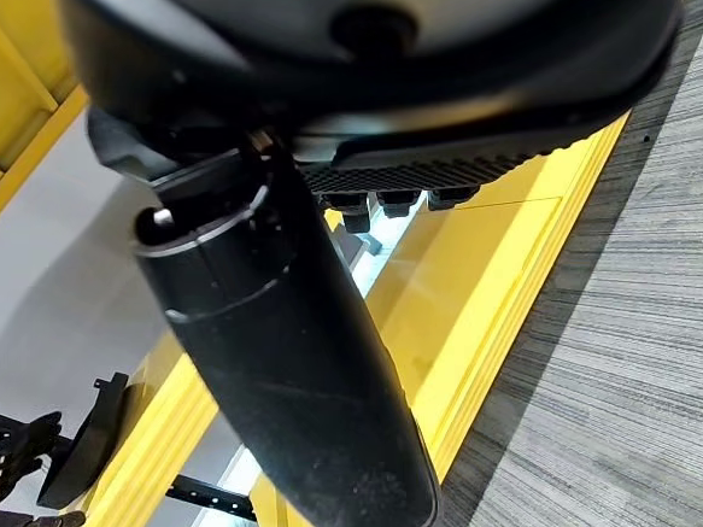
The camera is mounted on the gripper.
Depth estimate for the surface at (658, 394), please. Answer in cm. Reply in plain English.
It's about 52.2cm away.

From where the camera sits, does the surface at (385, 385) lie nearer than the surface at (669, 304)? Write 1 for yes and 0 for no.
1

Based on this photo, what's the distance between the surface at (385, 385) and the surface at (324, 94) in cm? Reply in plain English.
Close to 5.6cm.

